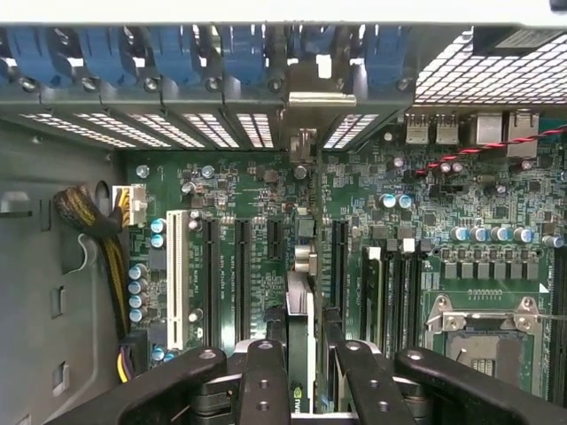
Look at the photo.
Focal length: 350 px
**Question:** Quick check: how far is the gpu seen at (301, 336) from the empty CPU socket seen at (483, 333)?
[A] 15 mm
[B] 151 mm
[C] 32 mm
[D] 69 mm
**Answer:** B

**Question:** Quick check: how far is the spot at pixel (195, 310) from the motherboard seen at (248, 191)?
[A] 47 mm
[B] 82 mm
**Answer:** B

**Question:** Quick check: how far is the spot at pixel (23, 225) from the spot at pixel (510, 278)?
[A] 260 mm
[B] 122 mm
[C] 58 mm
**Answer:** A

